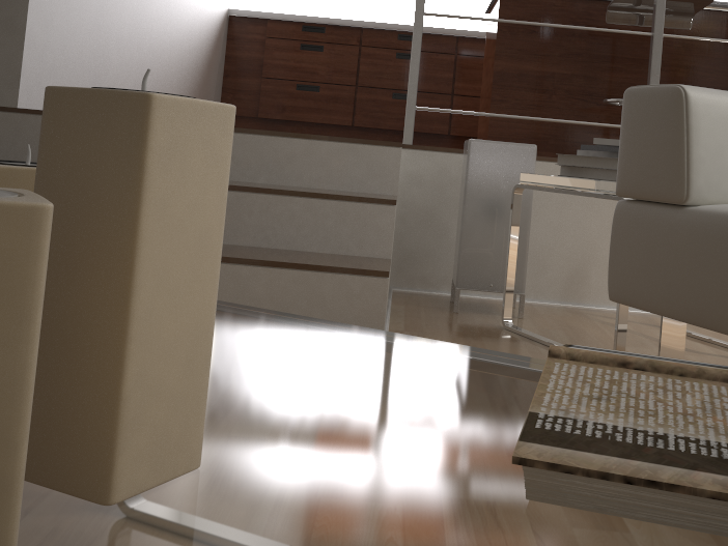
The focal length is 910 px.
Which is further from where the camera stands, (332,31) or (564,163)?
(332,31)

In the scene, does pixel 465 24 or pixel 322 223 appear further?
pixel 465 24

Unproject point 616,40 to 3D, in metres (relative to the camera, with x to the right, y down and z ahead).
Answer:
(1.14, -1.04, 3.95)

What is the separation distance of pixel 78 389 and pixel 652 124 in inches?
50.9

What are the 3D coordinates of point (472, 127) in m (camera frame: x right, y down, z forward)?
(0.69, -0.92, 5.69)

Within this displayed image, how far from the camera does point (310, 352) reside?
75 centimetres

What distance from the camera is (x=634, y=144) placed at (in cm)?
157

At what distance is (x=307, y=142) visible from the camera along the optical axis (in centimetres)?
256

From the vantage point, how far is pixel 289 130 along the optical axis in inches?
228

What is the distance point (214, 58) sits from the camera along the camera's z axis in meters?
5.43

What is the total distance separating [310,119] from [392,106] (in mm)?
530

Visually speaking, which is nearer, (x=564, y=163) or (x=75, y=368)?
(x=75, y=368)

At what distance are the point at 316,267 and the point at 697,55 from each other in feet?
8.64

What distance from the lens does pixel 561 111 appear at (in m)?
4.01

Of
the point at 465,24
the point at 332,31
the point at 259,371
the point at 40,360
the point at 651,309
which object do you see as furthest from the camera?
the point at 465,24

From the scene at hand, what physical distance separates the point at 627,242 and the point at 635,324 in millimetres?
1058

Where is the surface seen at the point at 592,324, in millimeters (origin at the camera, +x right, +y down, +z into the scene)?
(628, 140, 2524)

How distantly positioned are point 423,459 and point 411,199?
232 centimetres

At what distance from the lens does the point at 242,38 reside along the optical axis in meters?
5.71

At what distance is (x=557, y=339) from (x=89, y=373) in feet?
6.38

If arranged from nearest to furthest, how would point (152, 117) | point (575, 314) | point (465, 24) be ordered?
1. point (152, 117)
2. point (575, 314)
3. point (465, 24)

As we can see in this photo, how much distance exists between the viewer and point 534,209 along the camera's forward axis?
9.18 ft

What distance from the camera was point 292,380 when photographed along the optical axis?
66 cm
